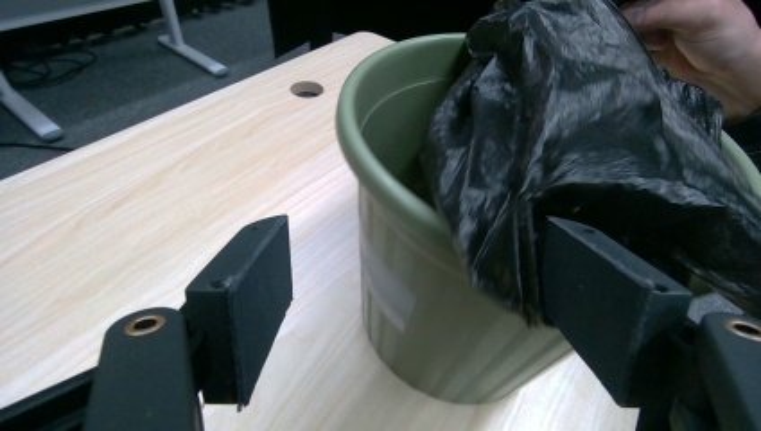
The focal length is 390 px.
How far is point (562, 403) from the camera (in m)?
0.302
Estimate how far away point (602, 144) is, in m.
0.141
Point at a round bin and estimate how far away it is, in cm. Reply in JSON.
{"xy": [460, 347], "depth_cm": 21.9}
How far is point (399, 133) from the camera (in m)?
0.289
